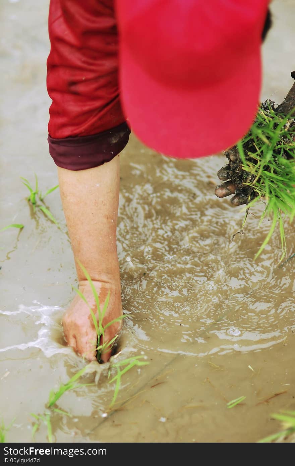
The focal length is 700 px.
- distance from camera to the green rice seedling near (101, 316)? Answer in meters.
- 1.133 m.
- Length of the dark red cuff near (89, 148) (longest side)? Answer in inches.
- 4.9 in.
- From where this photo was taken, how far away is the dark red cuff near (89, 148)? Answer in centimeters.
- 110.2 cm.
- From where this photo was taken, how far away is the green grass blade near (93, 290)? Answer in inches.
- 43.8 in.
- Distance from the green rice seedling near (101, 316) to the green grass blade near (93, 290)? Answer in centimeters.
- 5.1 cm.
